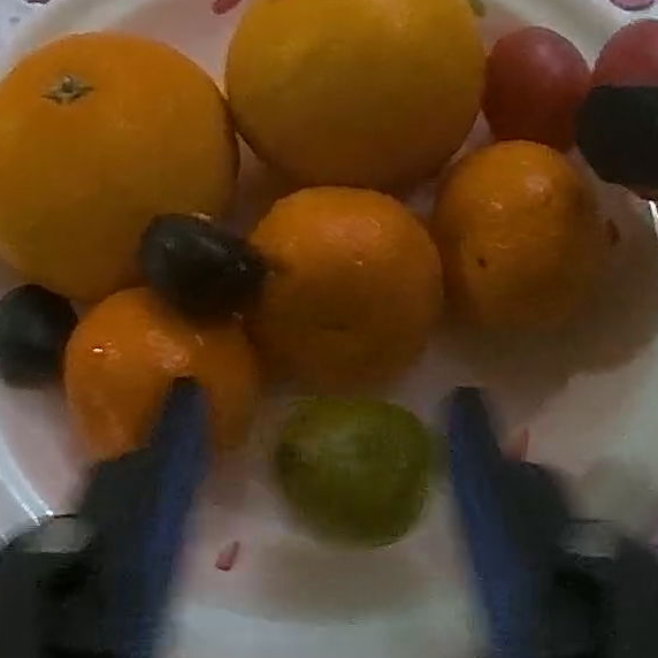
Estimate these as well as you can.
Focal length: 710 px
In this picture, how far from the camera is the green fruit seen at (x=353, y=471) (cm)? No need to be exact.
13
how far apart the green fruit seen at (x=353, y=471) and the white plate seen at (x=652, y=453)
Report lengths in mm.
65
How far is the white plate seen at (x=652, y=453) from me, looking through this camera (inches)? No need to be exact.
5
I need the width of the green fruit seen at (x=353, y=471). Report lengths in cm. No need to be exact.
3
